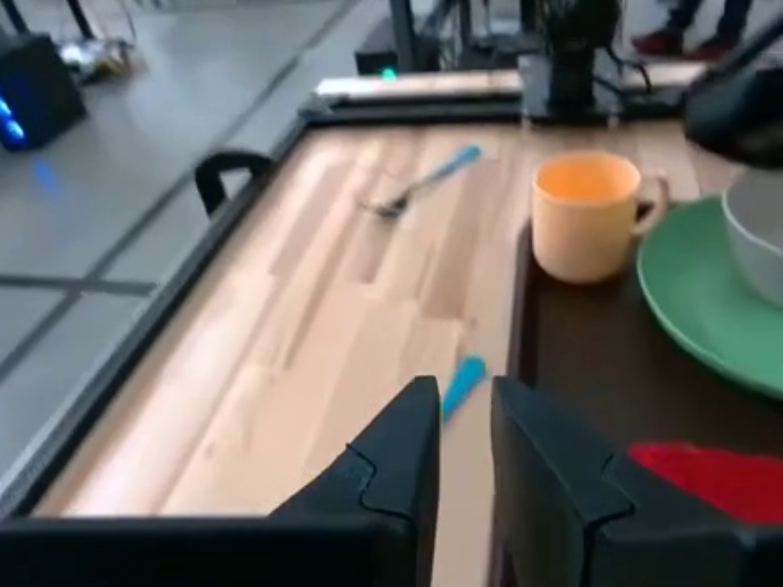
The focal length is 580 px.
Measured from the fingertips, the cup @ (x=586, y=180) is 43.6cm away.
